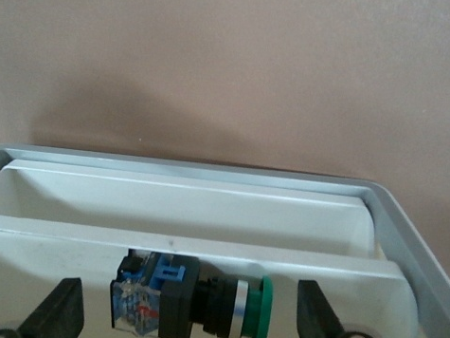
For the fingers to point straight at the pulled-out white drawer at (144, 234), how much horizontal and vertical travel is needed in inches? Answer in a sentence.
Slide 1 inch to the left and 1 inch up.
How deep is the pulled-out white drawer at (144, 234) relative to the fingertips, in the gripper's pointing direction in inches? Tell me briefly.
About 1 inch along the axis.
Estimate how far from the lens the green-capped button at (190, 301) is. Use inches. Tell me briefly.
Somewhere near 7 inches.
